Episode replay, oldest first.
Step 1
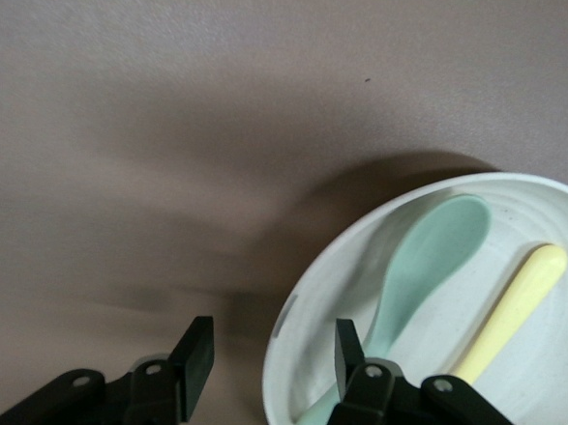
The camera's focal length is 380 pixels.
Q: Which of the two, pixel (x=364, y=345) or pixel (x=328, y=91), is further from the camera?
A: Pixel (x=364, y=345).
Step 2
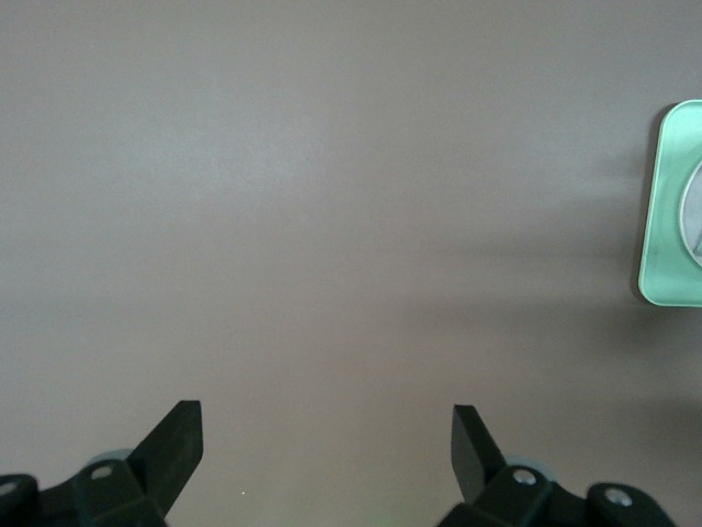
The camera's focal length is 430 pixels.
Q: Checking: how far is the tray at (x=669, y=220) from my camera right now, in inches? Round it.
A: 22 inches.
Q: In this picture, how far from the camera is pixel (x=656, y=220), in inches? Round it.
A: 22 inches.
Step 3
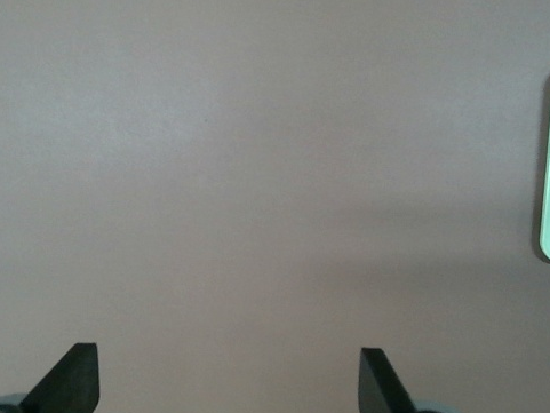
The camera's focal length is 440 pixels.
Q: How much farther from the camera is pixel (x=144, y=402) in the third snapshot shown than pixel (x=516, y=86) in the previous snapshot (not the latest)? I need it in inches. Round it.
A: 3 inches.
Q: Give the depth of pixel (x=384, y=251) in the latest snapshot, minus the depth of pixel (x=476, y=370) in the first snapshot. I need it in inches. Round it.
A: 16 inches.
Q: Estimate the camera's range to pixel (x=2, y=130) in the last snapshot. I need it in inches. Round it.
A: 23 inches.
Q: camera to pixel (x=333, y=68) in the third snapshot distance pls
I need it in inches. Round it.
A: 23 inches.
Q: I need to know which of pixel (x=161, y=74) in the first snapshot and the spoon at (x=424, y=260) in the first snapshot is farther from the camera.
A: The spoon at (x=424, y=260) in the first snapshot.
